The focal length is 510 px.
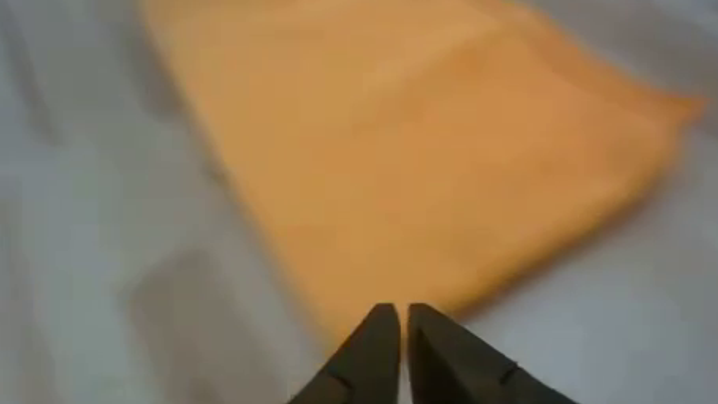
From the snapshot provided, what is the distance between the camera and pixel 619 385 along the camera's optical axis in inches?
5.69

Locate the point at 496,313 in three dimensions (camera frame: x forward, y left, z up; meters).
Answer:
(0.163, -0.044, -0.036)

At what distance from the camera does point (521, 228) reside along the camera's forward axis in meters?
0.18

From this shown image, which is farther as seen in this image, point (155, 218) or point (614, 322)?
point (155, 218)

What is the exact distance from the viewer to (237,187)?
0.701 feet

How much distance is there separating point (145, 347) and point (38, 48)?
8.72 inches

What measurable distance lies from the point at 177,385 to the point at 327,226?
77 mm

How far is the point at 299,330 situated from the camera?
0.17 meters

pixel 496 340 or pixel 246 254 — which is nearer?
pixel 496 340

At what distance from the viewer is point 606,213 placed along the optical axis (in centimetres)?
17.6

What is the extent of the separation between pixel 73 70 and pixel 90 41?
2.3 cm

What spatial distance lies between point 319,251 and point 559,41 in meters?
0.14

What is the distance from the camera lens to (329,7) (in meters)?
0.27

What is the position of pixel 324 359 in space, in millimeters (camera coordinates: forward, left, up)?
(165, 11, -52)

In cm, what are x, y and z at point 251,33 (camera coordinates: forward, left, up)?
(27.1, 5.6, 8.7)

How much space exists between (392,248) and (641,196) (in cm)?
8.8

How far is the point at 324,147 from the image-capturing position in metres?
0.22

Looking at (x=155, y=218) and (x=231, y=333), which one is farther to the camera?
(x=155, y=218)

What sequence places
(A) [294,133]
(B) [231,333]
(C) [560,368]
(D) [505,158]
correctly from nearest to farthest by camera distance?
(C) [560,368] < (B) [231,333] < (D) [505,158] < (A) [294,133]

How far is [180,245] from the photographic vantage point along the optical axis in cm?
20.2

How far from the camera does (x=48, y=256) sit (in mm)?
212

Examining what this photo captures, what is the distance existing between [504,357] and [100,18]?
322mm

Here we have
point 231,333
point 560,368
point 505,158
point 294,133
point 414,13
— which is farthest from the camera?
point 414,13
